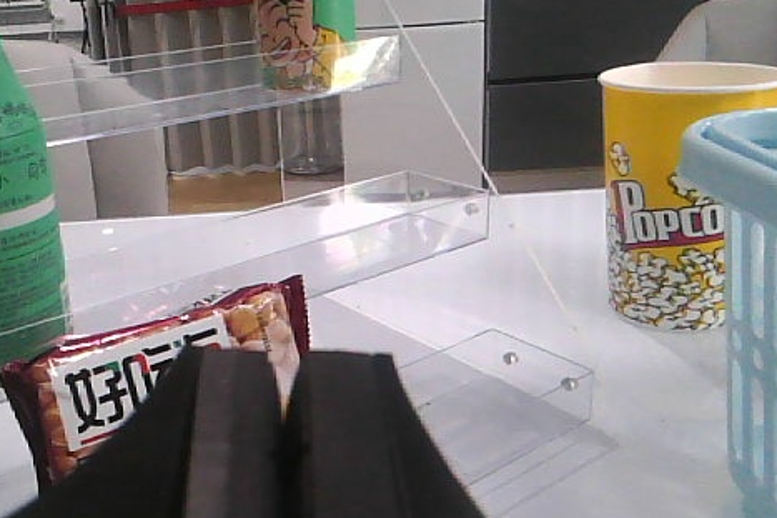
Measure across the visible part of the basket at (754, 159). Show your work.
Real size ≈ 19.0 cm
Edge pixels: (748, 112), (748, 517)
Size in the image = 517 − 112 = 405 px
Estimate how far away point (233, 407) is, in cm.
9.8
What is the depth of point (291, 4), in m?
0.50
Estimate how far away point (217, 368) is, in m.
0.11
